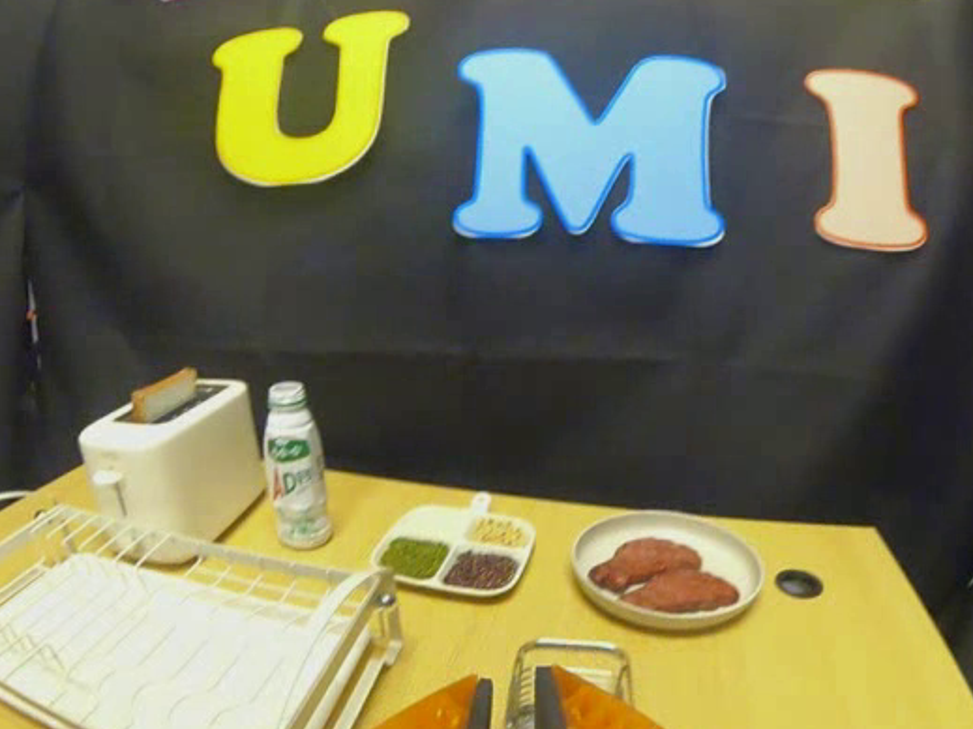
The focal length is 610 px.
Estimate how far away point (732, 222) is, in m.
0.70
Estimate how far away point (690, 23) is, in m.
0.60
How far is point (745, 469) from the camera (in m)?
0.80
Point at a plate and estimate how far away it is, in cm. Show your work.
Pixel: (443, 525)
Edge pixels: (389, 529), (530, 555)
Apparent size = sqrt((530 - 389)^2 + (555 - 529)^2) = 143 px
True size ≈ 15.8 cm
Depth = focal length * true size / apparent size = 610 * 15.8 / 143 = 67.4 cm
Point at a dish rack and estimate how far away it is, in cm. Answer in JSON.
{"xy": [194, 666], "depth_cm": 41.8}
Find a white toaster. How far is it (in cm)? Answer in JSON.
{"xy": [177, 469], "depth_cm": 54.0}
